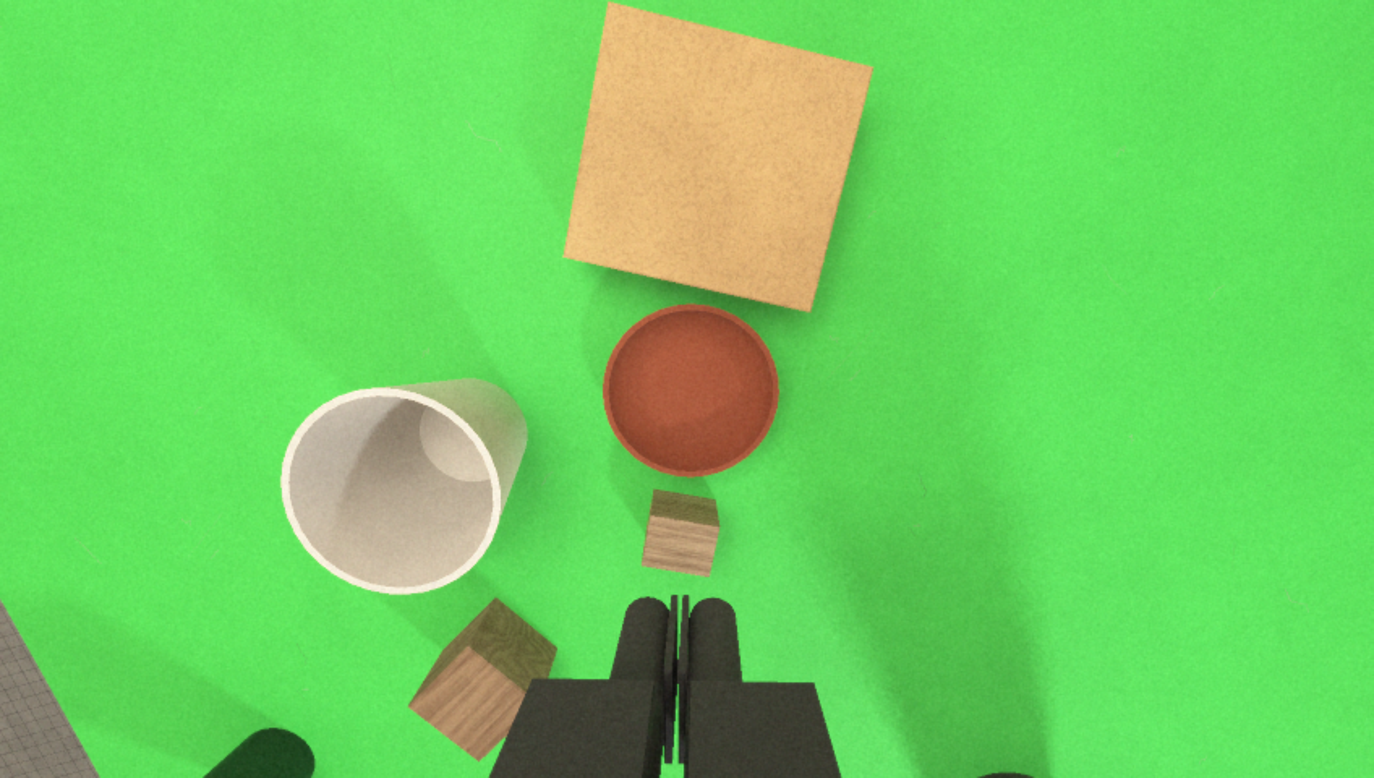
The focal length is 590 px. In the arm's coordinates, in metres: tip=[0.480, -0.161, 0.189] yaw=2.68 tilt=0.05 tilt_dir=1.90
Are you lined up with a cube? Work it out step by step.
Cube: pixel (483, 679)
Spot straight below the gripper: (680, 426)
Gap right in the picture ≈ -0.101 m
Gap up in the picture ≈ -0.121 m
Picture right, in the arm's axes = (cos(yaw), sin(yaw)) = (cos(2.68), sin(2.68)) = (-0.895, 0.445)
Picture up, in the arm's axes = (-sin(yaw), cos(yaw)) = (-0.445, -0.895)
Move = gap right * picture right + gap up * picture up = -0.101 * (-0.895, 0.445) + (-0.121) * (-0.445, -0.895) = (0.144, 0.063) m
Goal = tip + move = (0.480, -0.161) + (0.144, 0.063) = (0.624, -0.098) m
Distance to move = sqrt(0.144^2 + 0.063^2) = 0.157 m
Lined up (within 0.02 m)? 0.157 >= 0.02, so no
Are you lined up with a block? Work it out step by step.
Block: pixel (681, 534)
Spot straight below the gripper: (680, 426)
Gap right in the picture ≈ 0.000 m
Gap up in the picture ≈ -0.048 m
Picture right, in the arm's axes = (cos(yaw), sin(yaw)) = (cos(2.68), sin(2.68)) = (-0.895, 0.445)
Picture up, in the arm's axes = (-sin(yaw), cos(yaw)) = (-0.445, -0.895)
Move = gap right * picture right + gap up * picture up = 0.000 * (-0.895, 0.445) + (-0.048) * (-0.445, -0.895) = (0.021, 0.043) m
Goal = tip + move = (0.480, -0.161) + (0.021, 0.043) = (0.501, -0.118) m
Distance to move = sqrt(0.021^2 + 0.043^2) = 0.048 m
Lined up (within 0.02 m)? 0.048 >= 0.02, so no
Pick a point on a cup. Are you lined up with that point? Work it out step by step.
Cup: pixel (404, 480)
Spot straight below the gripper: (680, 426)
Gap right in the picture ≈ -0.140 m
Gap up in the picture ≈ -0.020 m
Picture right, in the arm's axes = (cos(yaw), sin(yaw)) = (cos(2.68), sin(2.68)) = (-0.895, 0.445)
Picture up, in the arm's axes = (-sin(yaw), cos(yaw)) = (-0.445, -0.895)
Move = gap right * picture right + gap up * picture up = -0.140 * (-0.895, 0.445) + (-0.020) * (-0.445, -0.895) = (0.134, -0.044) m
Goal = tip + move = (0.480, -0.161) + (0.134, -0.044) = (0.614, -0.205) m
Distance to move = sqrt(0.134^2 + (-0.044)^2) = 0.141 m
Lined up (within 0.02 m)? 0.141 >= 0.02, so no
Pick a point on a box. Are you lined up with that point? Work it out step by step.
Box: pixel (713, 158)
Spot straight below the gripper: (680, 426)
Gap right in the picture ≈ 0.015 m
Gap up in the picture ≈ 0.130 m
Picture right, in the arm's axes = (cos(yaw), sin(yaw)) = (cos(2.68), sin(2.68)) = (-0.895, 0.445)
Picture up, in the arm's axes = (-sin(yaw), cos(yaw)) = (-0.445, -0.895)
Move = gap right * picture right + gap up * picture up = 0.015 * (-0.895, 0.445) + 0.130 * (-0.445, -0.895) = (-0.071, -0.110) m
Goal = tip + move = (0.480, -0.161) + (-0.071, -0.110) = (0.409, -0.271) m
Distance to move = sqrt((-0.071)^2 + (-0.110)^2) = 0.131 m
Lined up (within 0.02 m)? 0.131 >= 0.02, so no
